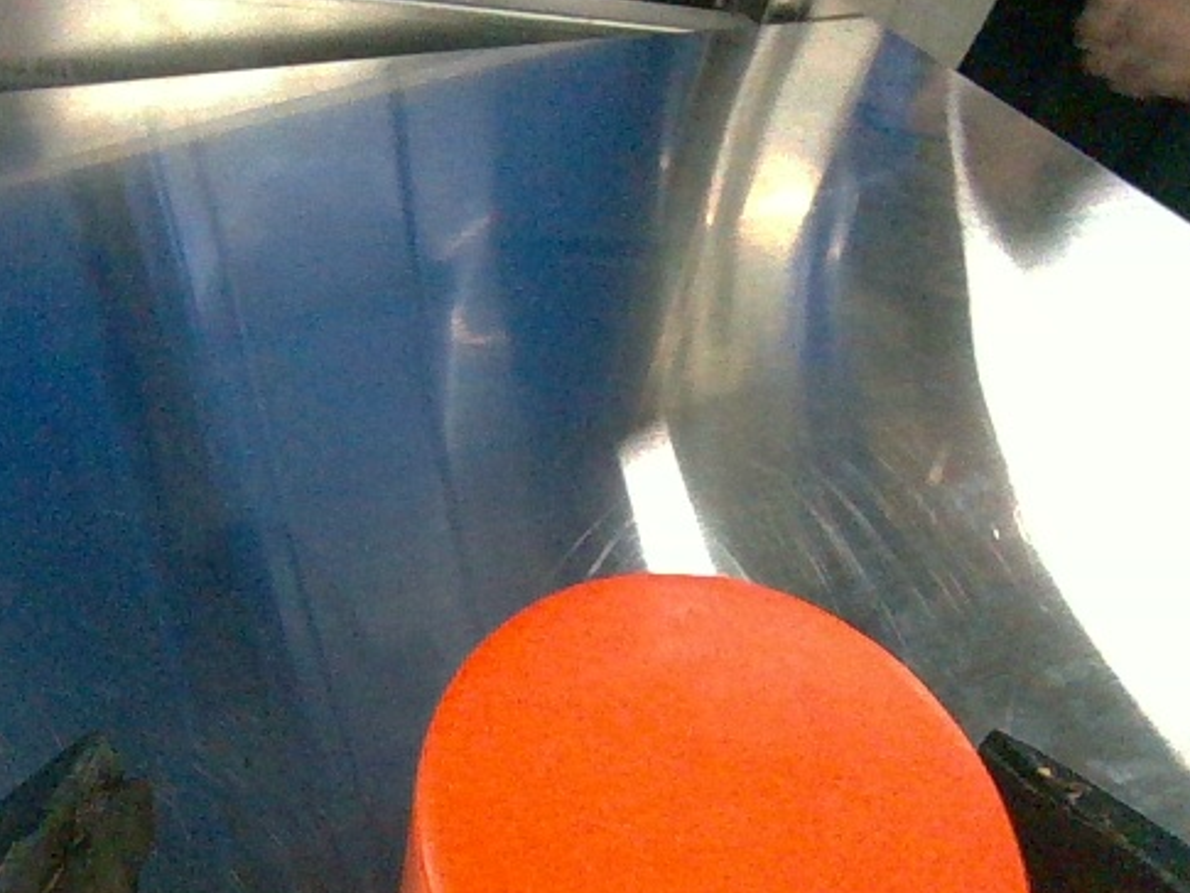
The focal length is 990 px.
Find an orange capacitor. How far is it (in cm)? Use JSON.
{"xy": [715, 852], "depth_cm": 6.7}
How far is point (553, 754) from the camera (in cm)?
7.1
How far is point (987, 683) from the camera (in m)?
0.194
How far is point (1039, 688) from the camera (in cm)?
19.5
